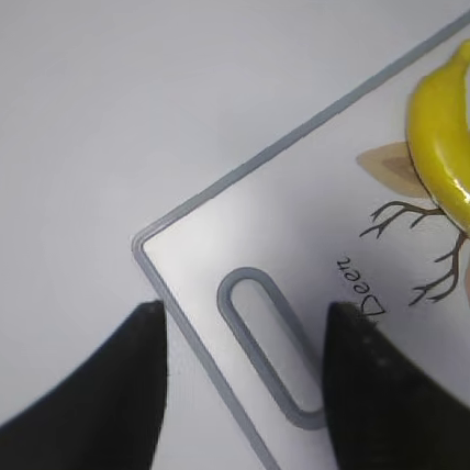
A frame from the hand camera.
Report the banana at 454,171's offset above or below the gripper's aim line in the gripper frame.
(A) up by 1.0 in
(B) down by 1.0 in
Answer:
(B) down by 1.0 in
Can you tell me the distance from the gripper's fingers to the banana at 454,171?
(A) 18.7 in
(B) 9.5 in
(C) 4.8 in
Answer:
(B) 9.5 in
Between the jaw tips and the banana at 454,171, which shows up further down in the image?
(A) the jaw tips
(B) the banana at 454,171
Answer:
(A) the jaw tips
